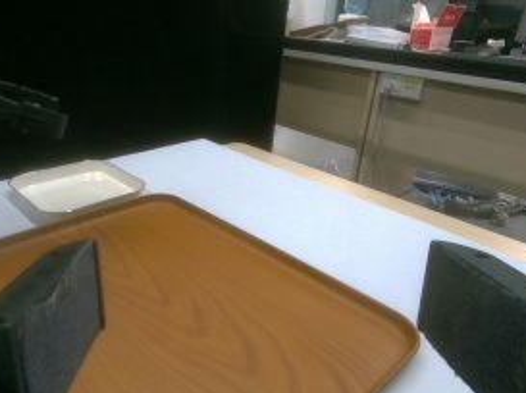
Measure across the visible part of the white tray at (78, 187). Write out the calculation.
Actual span ≈ 15.3 cm
Edges: (24, 198), (134, 176)
Apparent span = √((134 - 24)² + (198 - 176)²) = 112 px
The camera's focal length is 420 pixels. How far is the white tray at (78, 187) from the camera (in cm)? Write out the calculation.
Depth = focal length · actual span / apparent span = 420 · 15.3 / 112 = 57.4 cm
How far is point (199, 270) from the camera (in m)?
0.43
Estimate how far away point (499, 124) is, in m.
1.44
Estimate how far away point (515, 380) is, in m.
0.08
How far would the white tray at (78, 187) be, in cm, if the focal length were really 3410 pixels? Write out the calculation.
Depth = focal length · actual span / apparent span = 3410 · 15.3 / 112 = 465.8 cm
